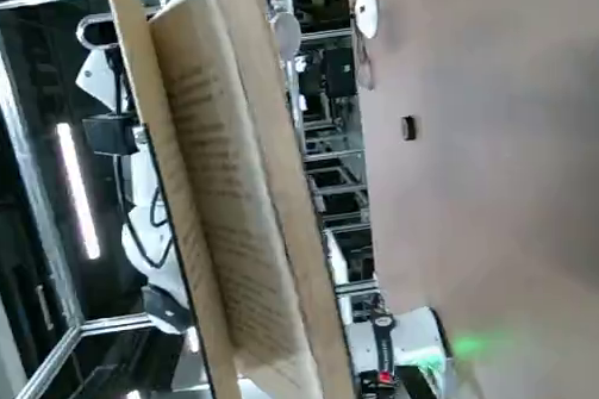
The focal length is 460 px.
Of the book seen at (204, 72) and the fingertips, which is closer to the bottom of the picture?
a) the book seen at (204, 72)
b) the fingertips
b)
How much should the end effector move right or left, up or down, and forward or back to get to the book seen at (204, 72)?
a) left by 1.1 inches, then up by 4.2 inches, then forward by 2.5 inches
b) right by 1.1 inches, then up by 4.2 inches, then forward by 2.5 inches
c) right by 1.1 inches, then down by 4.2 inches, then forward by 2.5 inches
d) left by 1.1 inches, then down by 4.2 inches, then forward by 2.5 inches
a)
